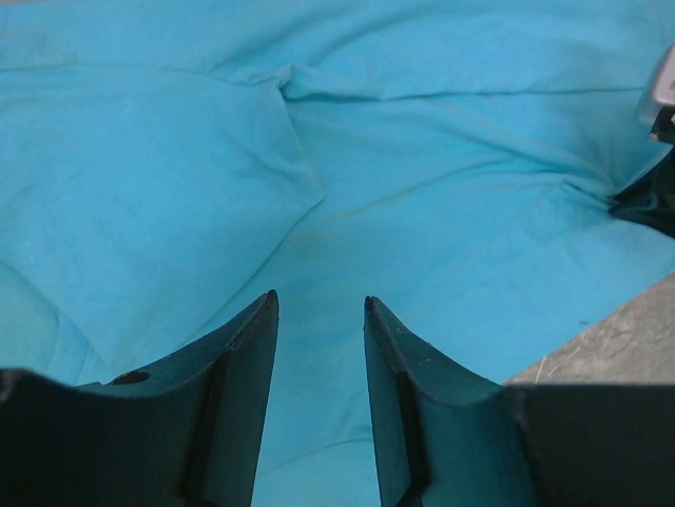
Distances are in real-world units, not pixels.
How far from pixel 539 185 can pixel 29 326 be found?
0.37 meters

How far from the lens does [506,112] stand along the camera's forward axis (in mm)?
324

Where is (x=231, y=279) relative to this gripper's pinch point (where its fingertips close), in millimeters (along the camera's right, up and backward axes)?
(-59, 3, -109)

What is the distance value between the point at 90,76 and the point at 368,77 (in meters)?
0.17

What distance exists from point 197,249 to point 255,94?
10.0cm

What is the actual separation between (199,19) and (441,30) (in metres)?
0.17

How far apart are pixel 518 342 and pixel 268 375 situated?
11.45 inches

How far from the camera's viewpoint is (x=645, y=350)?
425 mm

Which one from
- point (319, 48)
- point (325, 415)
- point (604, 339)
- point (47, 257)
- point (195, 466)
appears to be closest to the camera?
point (195, 466)

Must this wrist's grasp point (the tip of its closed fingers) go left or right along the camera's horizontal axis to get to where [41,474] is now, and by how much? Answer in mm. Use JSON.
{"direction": "left", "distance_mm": 21}

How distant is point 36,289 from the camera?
8.62 inches

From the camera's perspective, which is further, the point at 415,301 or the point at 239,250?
the point at 415,301

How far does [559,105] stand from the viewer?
0.34m

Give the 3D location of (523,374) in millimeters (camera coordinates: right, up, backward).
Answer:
(166, -105, -363)

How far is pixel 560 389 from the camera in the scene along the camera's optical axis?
33 millimetres

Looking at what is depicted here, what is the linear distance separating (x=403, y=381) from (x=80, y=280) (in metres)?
0.22

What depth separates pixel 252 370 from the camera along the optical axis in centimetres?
10.6

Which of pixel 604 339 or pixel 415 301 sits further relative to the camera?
pixel 604 339

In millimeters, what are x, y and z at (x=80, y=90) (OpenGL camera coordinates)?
(-138, 89, -221)

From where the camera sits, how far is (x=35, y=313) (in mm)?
220

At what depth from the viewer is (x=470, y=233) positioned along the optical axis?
324 mm

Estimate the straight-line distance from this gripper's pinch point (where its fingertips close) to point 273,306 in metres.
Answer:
0.02

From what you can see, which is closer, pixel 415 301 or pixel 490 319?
pixel 415 301

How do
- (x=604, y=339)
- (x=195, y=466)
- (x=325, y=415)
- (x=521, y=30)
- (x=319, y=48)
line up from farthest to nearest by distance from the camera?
(x=604, y=339) > (x=521, y=30) > (x=325, y=415) > (x=319, y=48) > (x=195, y=466)

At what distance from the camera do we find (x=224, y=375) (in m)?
0.08

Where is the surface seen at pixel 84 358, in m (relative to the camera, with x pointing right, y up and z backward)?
(-0.143, -0.058, -0.233)

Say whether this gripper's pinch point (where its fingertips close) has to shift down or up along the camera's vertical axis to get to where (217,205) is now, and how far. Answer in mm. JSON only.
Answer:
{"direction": "up", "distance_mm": 48}
